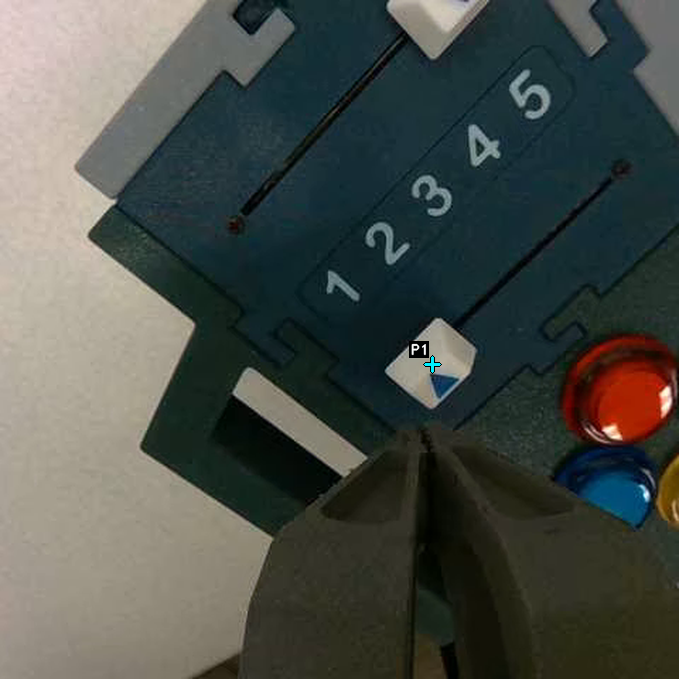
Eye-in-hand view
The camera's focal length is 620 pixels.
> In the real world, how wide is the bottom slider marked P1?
19 millimeters
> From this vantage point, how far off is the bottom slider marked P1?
142 millimeters
